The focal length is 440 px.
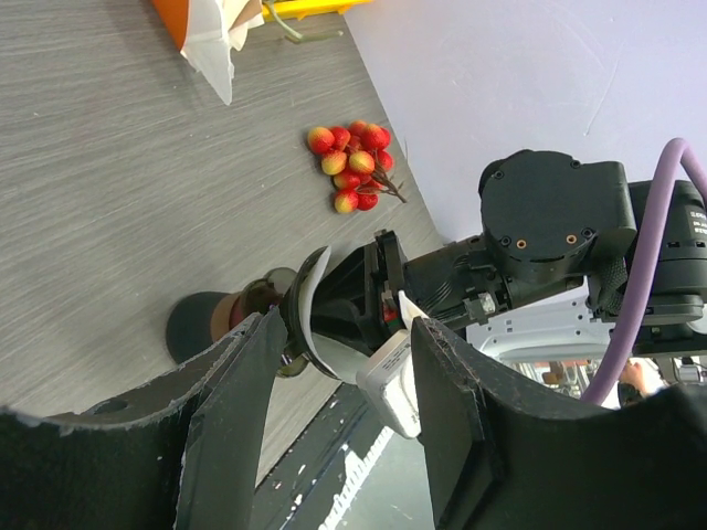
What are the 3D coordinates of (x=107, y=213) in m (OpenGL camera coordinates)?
(-0.240, 0.052, -0.419)

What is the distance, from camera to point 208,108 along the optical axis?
0.53 meters

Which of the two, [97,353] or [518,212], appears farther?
[97,353]

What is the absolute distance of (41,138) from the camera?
38.7 cm

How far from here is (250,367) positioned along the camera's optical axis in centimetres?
11.2

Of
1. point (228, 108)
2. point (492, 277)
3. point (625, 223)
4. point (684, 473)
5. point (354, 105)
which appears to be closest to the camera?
point (684, 473)

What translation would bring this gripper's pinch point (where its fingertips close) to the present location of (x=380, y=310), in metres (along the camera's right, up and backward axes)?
(0.020, -0.009, -0.123)

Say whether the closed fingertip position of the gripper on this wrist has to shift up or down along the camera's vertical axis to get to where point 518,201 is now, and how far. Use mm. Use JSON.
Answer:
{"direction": "up", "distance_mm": 50}

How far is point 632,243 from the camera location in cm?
23.0

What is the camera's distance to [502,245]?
8.25 inches

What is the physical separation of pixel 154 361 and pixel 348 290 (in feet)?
0.78

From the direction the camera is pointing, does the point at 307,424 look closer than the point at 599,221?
No

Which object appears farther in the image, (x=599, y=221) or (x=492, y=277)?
(x=492, y=277)

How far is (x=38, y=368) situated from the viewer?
1.162ft

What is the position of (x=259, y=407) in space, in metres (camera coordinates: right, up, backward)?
(-0.027, -0.040, -0.124)

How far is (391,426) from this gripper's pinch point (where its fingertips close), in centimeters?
10.2

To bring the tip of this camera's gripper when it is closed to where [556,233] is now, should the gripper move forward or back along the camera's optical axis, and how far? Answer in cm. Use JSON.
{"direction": "forward", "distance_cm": 5.3}

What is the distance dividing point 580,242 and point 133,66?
19.02 inches

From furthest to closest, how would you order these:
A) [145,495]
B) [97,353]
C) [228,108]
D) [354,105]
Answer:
[354,105]
[228,108]
[97,353]
[145,495]

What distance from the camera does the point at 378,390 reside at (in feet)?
0.69

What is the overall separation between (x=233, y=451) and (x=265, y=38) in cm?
66.1

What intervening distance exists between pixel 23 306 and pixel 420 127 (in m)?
0.71

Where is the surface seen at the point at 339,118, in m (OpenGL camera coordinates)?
(-0.025, 0.249, -0.726)

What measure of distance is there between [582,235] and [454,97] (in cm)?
67.1

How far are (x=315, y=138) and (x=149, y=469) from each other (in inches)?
24.34

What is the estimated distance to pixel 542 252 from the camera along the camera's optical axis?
201mm

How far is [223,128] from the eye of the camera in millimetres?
542
